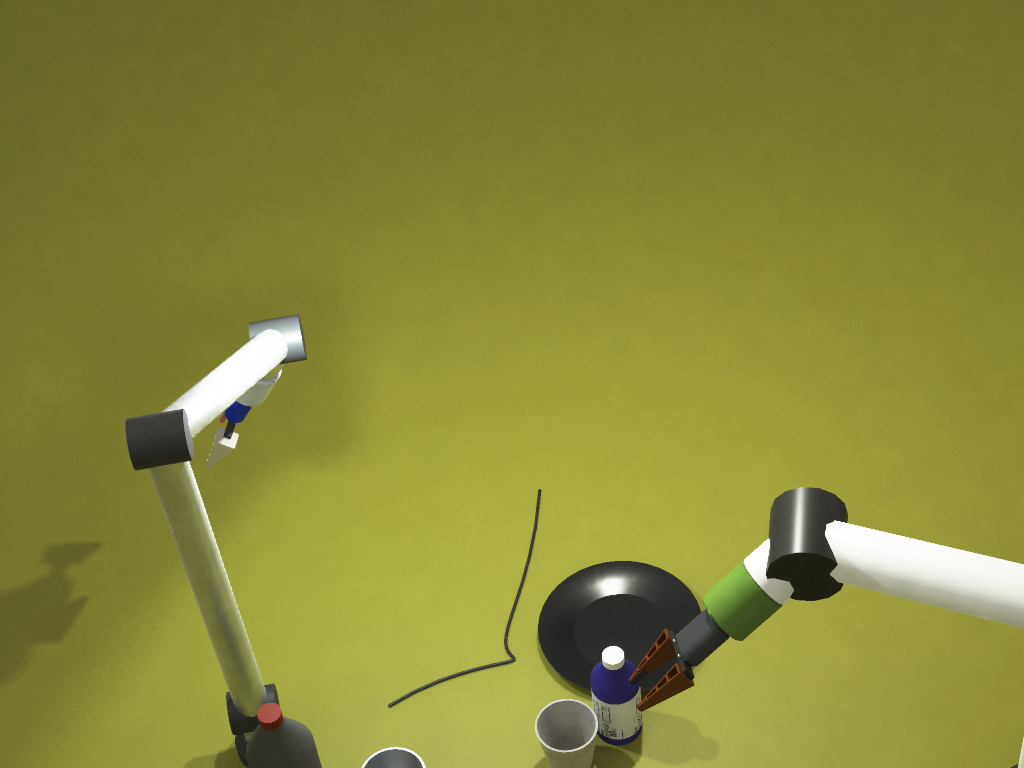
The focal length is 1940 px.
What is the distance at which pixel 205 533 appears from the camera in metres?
2.328

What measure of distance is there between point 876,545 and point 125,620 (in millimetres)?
1228

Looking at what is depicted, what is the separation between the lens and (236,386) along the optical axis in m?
2.346

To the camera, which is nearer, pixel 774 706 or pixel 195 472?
pixel 774 706

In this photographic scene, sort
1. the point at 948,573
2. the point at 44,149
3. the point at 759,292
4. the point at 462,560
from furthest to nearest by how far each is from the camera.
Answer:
the point at 44,149 → the point at 759,292 → the point at 462,560 → the point at 948,573

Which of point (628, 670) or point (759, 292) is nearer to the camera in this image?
point (628, 670)

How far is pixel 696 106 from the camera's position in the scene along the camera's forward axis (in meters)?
3.660

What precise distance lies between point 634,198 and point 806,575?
4.416ft

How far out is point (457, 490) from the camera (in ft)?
9.998

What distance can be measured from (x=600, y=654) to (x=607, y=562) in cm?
15.8

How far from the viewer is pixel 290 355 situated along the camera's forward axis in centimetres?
249.6

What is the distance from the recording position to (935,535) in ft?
9.525

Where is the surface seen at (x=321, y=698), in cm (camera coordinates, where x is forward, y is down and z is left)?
(279.5, 45.2, 27.4)

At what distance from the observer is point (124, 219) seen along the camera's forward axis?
357.7 cm

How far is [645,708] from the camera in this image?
7.683 feet

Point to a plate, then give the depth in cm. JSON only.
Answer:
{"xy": [612, 617], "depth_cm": 284.5}

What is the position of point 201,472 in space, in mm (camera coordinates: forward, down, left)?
(3121, 142, 499)

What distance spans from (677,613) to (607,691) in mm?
258
